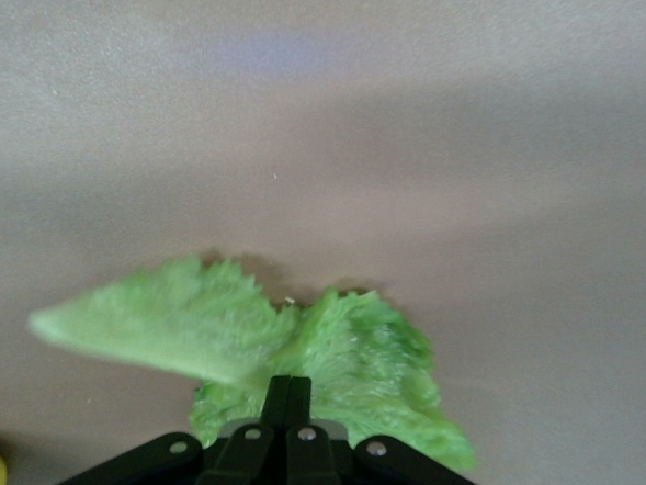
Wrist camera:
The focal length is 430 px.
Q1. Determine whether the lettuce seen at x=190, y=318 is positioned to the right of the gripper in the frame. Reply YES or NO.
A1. NO

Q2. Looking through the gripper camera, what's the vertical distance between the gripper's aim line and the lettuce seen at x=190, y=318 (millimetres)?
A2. up by 34 millimetres

